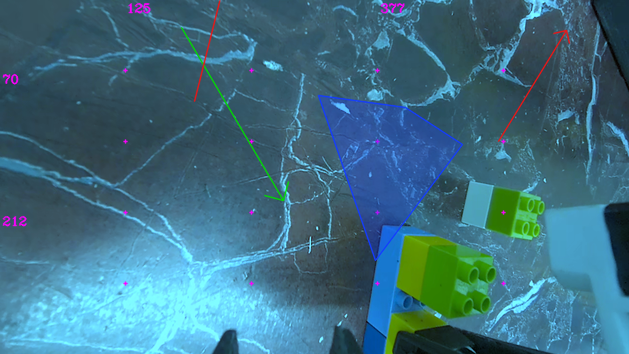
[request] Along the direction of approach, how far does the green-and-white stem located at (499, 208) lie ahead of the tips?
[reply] ~138mm
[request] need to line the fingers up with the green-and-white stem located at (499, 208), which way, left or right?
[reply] Right
